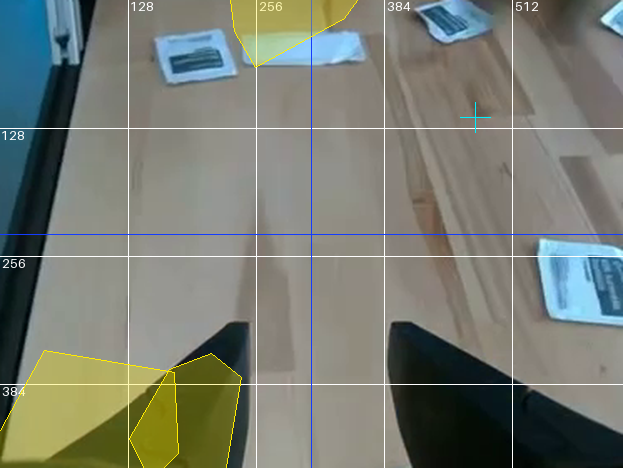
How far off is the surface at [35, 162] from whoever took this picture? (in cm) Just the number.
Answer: 32.3
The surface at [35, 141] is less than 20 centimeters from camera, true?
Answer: no
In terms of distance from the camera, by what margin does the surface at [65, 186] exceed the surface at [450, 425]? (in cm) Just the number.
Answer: 23.5
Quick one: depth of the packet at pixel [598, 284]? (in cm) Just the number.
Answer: 29.8
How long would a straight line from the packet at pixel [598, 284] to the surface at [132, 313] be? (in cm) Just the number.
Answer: 24.6
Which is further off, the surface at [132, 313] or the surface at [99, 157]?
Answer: surface at [99, 157]
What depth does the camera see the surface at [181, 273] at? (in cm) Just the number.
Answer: 28.4
